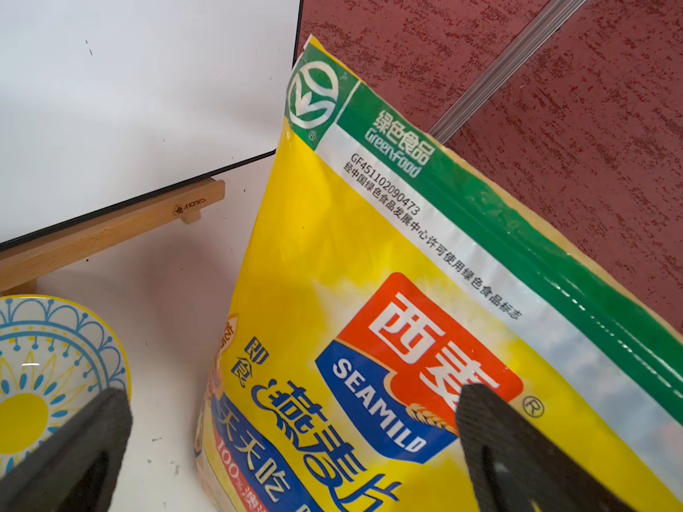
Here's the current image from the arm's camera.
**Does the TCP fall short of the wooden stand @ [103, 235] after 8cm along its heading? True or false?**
true

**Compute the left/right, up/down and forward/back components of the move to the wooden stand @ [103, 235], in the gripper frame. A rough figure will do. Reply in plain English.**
Using the gripper's own axes, the move from the fingertips to the wooden stand @ [103, 235] is 15cm left, 5cm down and 16cm forward.

